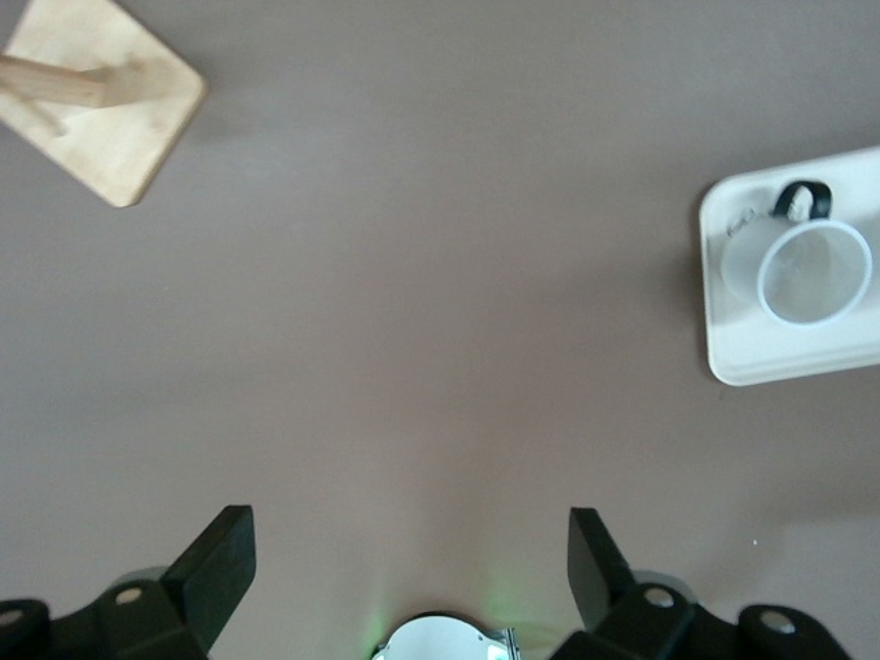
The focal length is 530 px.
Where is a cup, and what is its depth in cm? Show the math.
Location: (805, 271)
Opposite edges: (760, 214), (842, 316)
Size in pixels = √((842 − 760)² + (316 − 214)²) = 131 px
True size ≈ 12.0 cm
Depth = focal length × true size ÷ size in pixels = 530 × 12.0 ÷ 131 = 48.5 cm
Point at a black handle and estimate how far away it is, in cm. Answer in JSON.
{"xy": [820, 209], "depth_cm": 46.5}
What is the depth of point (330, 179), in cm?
53.5
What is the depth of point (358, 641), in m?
0.726
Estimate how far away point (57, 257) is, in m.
0.572
